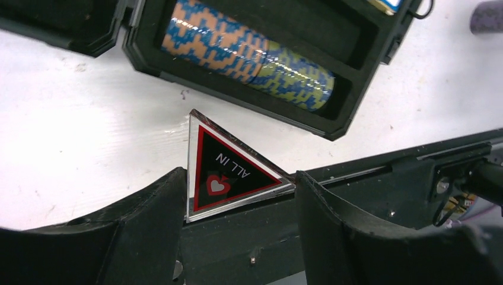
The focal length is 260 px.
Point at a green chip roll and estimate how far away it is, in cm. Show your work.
Pixel: (292, 78)
Edges: (284, 100), (305, 57)
Size in the image = sqrt((305 - 284)^2 + (100 - 57)^2) = 48 px
Actual size ≈ 3.7 cm
Depth = focal length * actual size / size in the image = 260 * 3.7 / 48 = 20.0 cm
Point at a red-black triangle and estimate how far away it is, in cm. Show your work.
Pixel: (231, 177)
Edges: (195, 168), (268, 173)
Size in the image = sqrt((268 - 195)^2 + (173 - 168)^2) = 73 px
Actual size ≈ 3.9 cm
Depth = focal length * actual size / size in the image = 260 * 3.9 / 73 = 13.9 cm
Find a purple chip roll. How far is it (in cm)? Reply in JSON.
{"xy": [486, 22], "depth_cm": 32.3}
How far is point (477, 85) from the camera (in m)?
0.385
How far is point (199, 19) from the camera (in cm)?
16.3
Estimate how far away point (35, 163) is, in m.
0.214
